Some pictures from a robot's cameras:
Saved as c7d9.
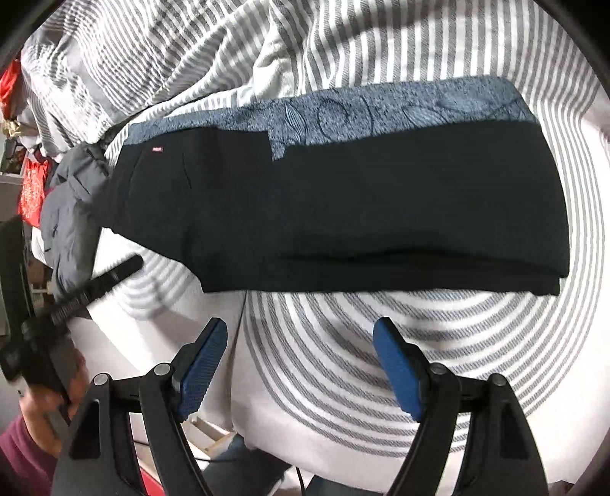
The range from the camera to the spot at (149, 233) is 0.25m.
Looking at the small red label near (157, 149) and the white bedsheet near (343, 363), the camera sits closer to the white bedsheet.
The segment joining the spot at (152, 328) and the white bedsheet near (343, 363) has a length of 0.25m.
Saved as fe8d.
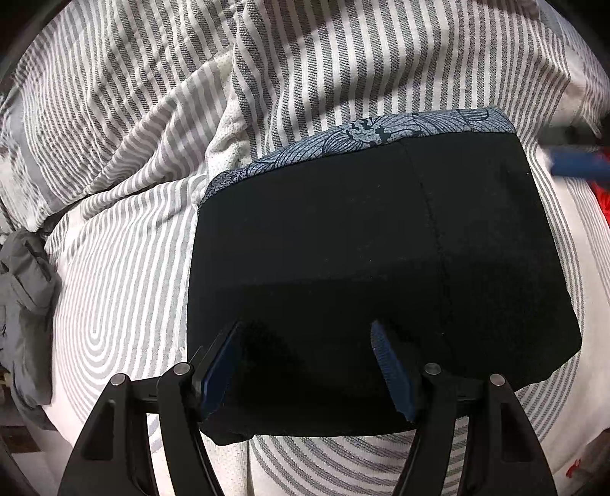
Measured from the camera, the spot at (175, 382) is 0.06m away.
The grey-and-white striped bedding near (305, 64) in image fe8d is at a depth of 0.15m.
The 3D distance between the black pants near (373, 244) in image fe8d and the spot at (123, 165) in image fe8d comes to 0.31m.
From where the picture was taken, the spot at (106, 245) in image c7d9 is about 0.32m away.
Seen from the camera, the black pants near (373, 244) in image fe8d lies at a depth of 0.12m.
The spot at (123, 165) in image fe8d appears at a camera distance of 0.22m.
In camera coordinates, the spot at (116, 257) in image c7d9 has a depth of 0.30m.
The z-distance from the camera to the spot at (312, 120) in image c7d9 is 0.18m.
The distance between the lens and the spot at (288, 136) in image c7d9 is 0.20m.
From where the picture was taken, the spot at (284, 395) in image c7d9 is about 0.19m away.
